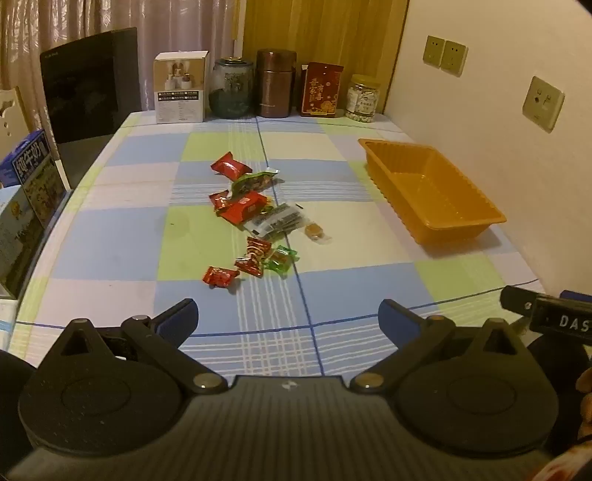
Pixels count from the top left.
> Could you estimate how far the surface at <205, 326> is from the camera? I need it in metres.
0.28 meters
> Work out how far the surface at <361, 63> is from the camera's viewpoint. I need it in metres.
0.75 meters
> Depth to the surface at <112, 301>, please. I need it in metres.
0.28 meters
> Are the camera and the surface at <356, 337> separated by more than 0.14 meters?
yep
> For the surface at <106, 253> and the surface at <227, 137>, whose distance to the camera is larger?
the surface at <227, 137>
> Camera distance of the surface at <249, 59>? I need it in metres.
0.68 meters
> Kindly provide the distance between the surface at <112, 301> and the surface at <205, 326>. I need it in metres.
0.12 meters
